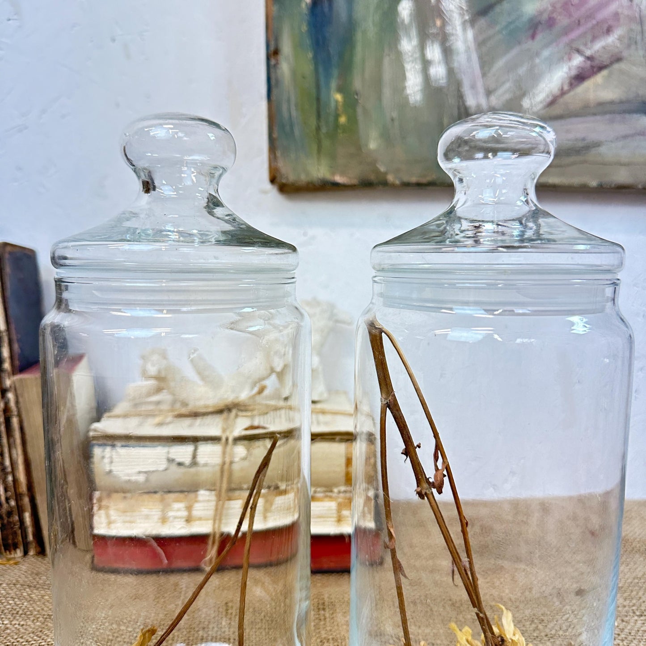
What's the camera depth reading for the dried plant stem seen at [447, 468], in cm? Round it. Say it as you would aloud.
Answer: twenty-eight centimetres
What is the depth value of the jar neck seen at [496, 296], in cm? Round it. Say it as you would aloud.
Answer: twenty-seven centimetres
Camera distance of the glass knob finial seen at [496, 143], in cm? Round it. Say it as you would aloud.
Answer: twenty-seven centimetres
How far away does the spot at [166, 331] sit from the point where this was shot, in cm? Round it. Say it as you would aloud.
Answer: twenty-eight centimetres
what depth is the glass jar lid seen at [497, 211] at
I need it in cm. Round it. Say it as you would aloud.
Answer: twenty-eight centimetres
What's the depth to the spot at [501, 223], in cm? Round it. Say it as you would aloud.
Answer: twenty-seven centimetres
